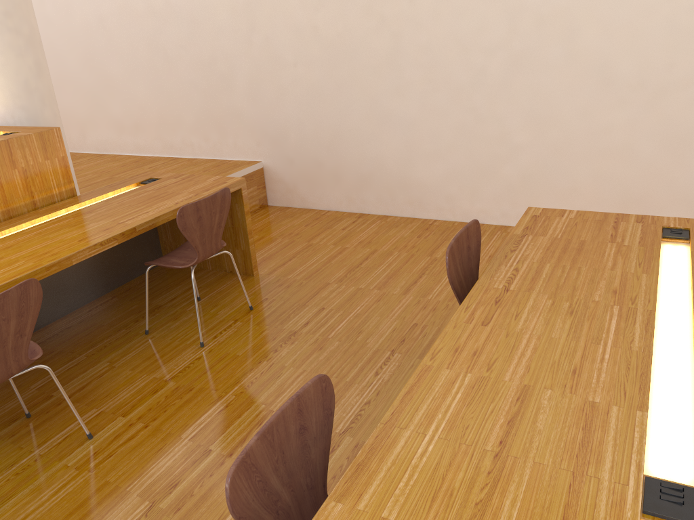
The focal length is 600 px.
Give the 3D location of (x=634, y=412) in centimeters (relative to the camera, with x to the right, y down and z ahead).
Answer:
(61, 33, 129)

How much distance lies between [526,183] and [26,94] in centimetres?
313

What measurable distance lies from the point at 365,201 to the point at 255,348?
2.04 meters

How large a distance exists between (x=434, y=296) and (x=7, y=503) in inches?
82.9

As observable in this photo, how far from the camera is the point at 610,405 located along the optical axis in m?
1.31

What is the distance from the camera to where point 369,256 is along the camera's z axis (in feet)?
12.5

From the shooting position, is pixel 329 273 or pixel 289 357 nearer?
pixel 289 357

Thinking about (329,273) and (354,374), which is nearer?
(354,374)

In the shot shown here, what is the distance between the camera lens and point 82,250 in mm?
2520

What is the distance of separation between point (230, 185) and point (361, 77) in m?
1.46

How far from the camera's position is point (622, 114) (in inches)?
141

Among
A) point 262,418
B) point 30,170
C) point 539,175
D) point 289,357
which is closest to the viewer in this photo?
point 262,418

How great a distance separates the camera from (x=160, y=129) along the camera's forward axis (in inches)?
208

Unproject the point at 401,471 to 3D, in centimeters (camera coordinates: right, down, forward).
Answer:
(11, 41, 117)

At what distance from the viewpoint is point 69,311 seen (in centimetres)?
336

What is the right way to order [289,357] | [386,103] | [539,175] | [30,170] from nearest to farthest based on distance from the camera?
[289,357]
[30,170]
[539,175]
[386,103]

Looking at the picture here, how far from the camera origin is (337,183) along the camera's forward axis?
4657 millimetres

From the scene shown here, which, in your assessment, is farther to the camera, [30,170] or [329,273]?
[329,273]

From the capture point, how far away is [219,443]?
87.6 inches

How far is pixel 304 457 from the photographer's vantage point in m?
1.30

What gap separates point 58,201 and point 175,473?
1.87 metres

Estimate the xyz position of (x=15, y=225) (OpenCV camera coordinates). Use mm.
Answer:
(-1606, -169, 2915)

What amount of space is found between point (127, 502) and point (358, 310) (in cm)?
150
